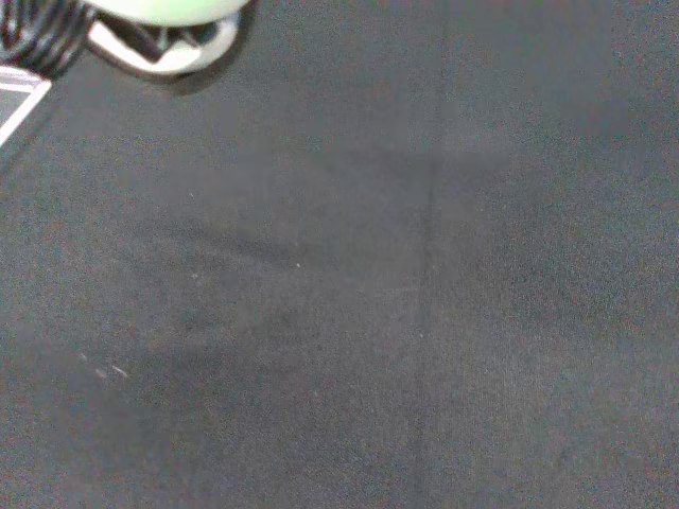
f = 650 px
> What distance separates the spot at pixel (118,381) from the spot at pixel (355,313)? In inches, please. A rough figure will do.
3in.
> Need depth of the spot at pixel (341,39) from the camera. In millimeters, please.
361mm.
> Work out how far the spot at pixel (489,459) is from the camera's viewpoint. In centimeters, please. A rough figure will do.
19cm.
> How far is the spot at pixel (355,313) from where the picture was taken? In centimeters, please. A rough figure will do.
23cm.
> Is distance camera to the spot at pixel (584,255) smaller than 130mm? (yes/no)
No.
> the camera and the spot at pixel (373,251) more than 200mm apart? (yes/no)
Yes.
